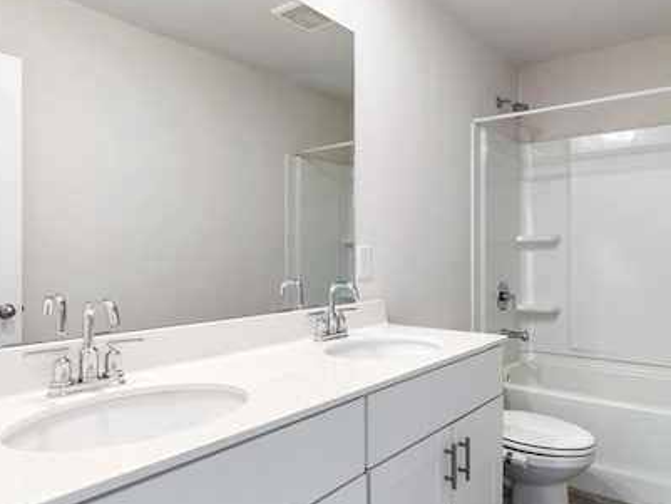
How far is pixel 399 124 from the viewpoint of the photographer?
211cm

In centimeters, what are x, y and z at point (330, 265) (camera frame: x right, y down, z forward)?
(-1, 5, 185)

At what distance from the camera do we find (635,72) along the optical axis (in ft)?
8.93

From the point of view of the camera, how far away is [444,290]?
93.9 inches

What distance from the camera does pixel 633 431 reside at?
6.80ft

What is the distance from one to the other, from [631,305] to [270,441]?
258 cm

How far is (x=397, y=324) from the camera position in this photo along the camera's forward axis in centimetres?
208

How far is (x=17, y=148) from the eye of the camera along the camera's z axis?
1.12m

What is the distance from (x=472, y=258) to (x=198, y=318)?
5.41 feet

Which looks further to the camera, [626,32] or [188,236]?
[626,32]

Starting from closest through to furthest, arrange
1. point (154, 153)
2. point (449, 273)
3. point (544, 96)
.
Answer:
point (154, 153), point (449, 273), point (544, 96)

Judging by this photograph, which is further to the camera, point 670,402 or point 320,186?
point 670,402

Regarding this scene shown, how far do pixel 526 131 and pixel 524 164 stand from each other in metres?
0.24

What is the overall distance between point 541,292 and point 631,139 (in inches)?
41.2

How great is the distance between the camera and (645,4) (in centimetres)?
231

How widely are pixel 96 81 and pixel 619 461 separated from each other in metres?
2.47

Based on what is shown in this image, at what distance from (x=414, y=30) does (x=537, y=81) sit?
1.28 metres

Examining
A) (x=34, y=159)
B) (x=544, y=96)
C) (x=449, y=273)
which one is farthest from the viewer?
(x=544, y=96)

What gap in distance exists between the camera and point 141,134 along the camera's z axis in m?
1.34

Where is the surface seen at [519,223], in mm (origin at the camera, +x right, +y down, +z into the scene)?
(1193, -183, 3043)

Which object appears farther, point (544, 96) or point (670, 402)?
point (544, 96)

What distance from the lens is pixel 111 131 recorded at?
1.28 m

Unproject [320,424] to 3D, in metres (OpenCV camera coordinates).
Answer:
(-0.03, 0.34, 0.98)
